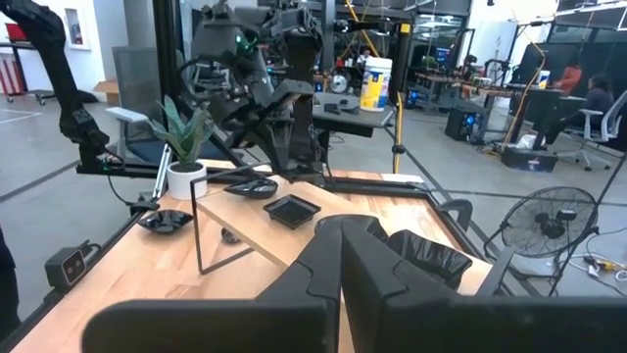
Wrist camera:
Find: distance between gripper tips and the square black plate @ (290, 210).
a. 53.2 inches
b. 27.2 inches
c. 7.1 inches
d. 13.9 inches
d

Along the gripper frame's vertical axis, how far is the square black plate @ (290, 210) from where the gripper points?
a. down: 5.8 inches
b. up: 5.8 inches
a

